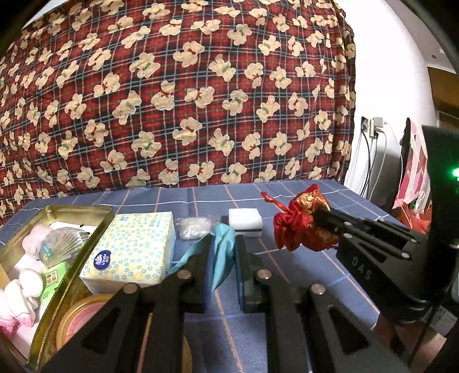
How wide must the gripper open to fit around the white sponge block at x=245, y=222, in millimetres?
57 mm

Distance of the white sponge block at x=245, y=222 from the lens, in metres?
0.277 m

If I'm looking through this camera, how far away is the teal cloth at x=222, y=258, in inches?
3.9 in

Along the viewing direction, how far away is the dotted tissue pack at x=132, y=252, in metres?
0.157 m

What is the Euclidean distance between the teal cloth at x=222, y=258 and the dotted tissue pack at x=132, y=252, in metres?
0.112 m

